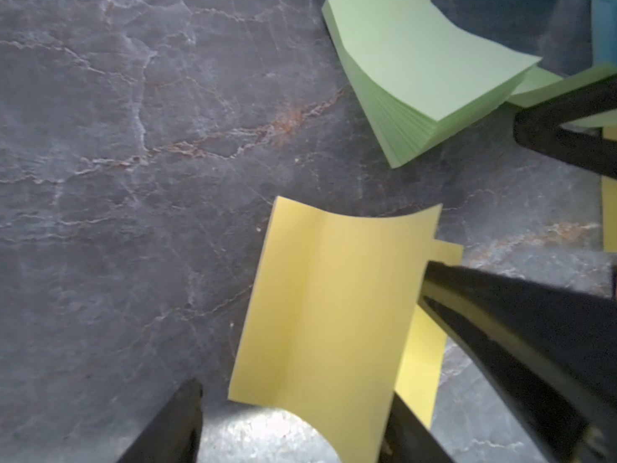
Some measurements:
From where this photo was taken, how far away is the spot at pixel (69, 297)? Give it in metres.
0.097 m
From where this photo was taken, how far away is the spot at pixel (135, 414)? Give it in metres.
0.102 m
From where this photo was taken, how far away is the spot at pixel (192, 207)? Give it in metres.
0.113 m
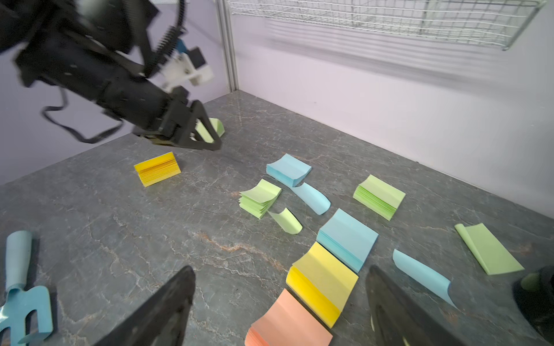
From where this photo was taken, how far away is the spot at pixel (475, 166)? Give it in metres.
0.423 m
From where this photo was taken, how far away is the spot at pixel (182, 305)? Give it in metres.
0.085 m
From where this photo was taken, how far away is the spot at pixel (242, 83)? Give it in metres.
0.834 m
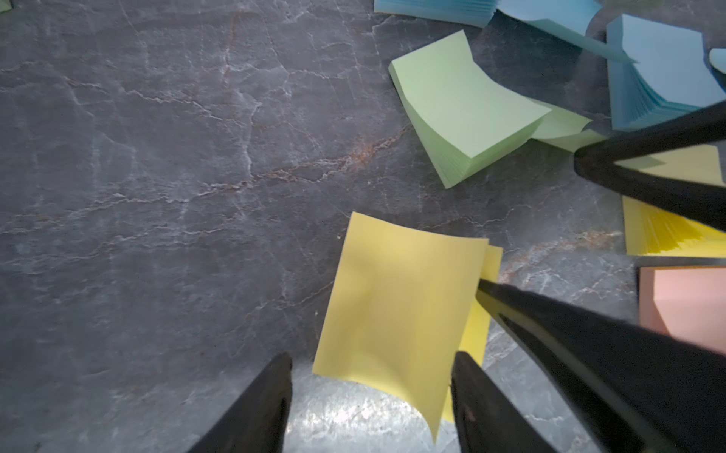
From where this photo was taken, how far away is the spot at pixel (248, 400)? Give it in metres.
0.071 m
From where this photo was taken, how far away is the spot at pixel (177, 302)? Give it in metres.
0.123 m
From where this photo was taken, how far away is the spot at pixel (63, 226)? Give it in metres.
0.118 m
